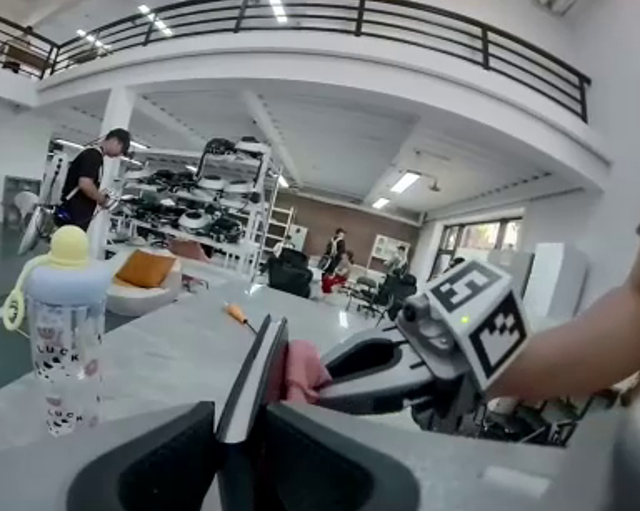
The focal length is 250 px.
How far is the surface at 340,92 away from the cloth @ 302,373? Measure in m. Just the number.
2.6
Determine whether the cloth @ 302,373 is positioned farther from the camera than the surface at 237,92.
No
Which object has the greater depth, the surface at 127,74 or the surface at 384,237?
surface at 384,237
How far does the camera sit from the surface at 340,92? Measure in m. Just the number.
2.2
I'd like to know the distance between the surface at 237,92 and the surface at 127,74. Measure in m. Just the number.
1.4
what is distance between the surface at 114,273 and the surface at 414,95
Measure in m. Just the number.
3.3
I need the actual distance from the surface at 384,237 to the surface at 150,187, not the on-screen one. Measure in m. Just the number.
4.9
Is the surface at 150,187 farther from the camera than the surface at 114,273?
Yes
